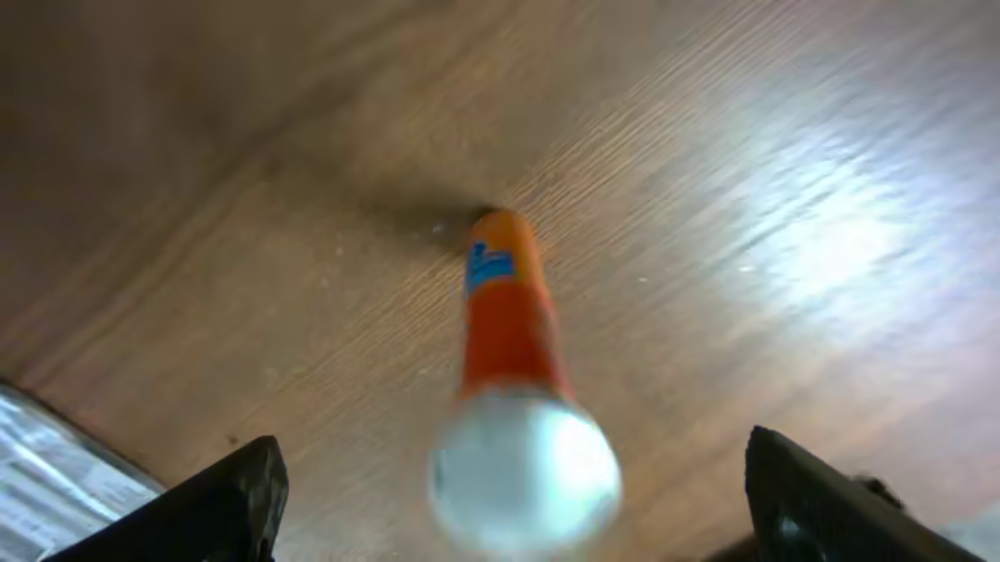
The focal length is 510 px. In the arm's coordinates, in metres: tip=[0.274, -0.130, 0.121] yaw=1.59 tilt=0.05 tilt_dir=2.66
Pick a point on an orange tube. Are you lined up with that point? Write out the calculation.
Orange tube: pixel (508, 319)
Going straight down, the gripper lands at: (494, 465)
Offset right in the picture ≈ 0.004 m
Offset up in the picture ≈ 0.012 m
Picture right, in the arm's axes = (cos(yaw), sin(yaw)) = (cos(1.59), sin(1.59)) = (-0.019, 1.000)
Picture up, in the arm's axes = (-sin(yaw), cos(yaw)) = (-1.000, -0.019)
Move = offset right × picture right + offset up × picture up = 0.004 × (-0.019, 1.000) + 0.012 × (-1.000, -0.019) = (-0.012, 0.004) m
New position = tip + move = (0.274, -0.130) + (-0.012, 0.004) = (0.262, -0.126) m
Distance to move = √((-0.012)² + 0.004²) = 0.013 m
Lined up (within 0.02 m)? 0.013 < 0.02, so yes
